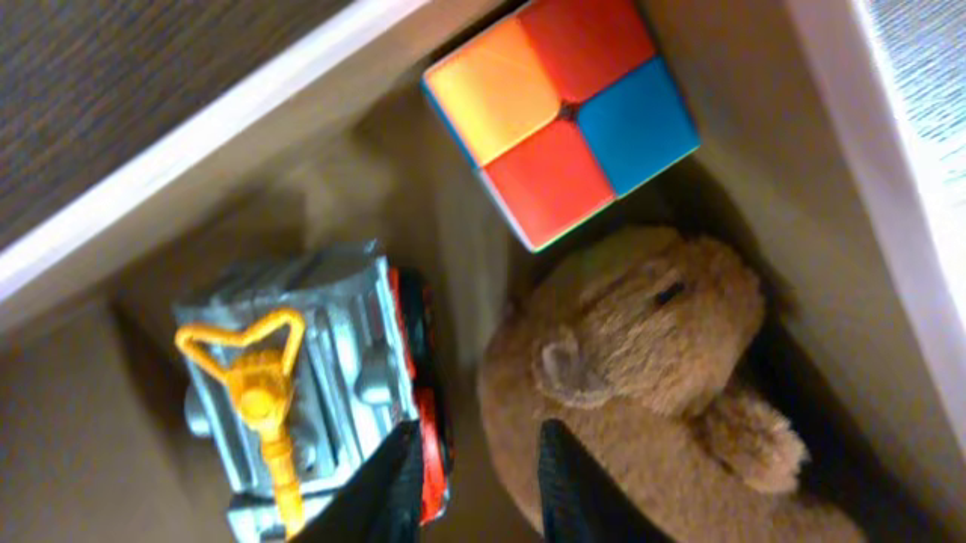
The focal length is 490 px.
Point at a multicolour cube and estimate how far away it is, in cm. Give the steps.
Pixel: (554, 97)
Opposite edges: (474, 165), (654, 48)
Span in pixels = sqrt((654 - 474)^2 + (165 - 48)^2) = 215 px
Actual span ≈ 4.8 cm
Distance from the camera = focal length * actual span / span in pixels = 490 * 4.8 / 215 = 10.9 cm
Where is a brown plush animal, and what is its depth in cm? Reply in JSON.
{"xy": [619, 347], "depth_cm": 11.8}
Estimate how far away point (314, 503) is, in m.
0.11
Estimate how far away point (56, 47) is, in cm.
14.9
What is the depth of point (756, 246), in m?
0.12
